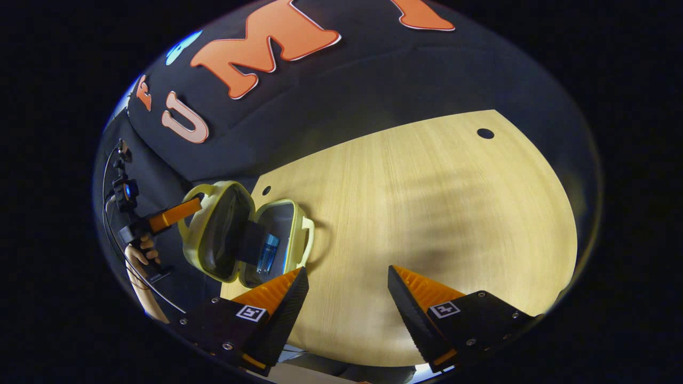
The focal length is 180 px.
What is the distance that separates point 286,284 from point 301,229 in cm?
30.1

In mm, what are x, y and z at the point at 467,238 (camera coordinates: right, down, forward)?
(240, 90, 256)

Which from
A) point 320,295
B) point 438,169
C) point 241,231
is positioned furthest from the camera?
point 241,231

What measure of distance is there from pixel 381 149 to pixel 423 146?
133 mm

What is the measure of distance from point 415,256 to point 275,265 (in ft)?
1.213

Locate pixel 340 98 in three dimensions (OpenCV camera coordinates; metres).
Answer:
(-0.005, -0.309, 0.407)

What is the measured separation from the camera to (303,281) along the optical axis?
0.133 m

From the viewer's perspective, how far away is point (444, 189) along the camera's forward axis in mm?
338

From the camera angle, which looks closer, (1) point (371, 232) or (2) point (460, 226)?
(2) point (460, 226)

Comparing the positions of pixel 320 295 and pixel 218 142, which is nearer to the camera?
pixel 320 295

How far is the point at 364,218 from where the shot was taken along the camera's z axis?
1.311 ft

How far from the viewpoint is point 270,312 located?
72 millimetres

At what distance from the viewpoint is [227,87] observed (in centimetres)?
30.8

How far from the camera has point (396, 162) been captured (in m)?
0.448

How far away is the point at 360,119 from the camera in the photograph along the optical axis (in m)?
0.485

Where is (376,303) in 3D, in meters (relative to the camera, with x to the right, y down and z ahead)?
(0.066, 0.234, 0.265)

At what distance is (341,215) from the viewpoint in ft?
1.434

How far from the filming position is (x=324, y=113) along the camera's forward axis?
459 mm

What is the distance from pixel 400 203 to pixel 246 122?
0.549 meters

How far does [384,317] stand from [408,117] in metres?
0.598

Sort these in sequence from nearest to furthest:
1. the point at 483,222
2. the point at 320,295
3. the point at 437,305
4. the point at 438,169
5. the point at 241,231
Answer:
the point at 437,305 → the point at 483,222 → the point at 320,295 → the point at 438,169 → the point at 241,231

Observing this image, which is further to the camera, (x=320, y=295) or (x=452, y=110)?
(x=452, y=110)

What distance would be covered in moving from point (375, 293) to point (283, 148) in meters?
0.608
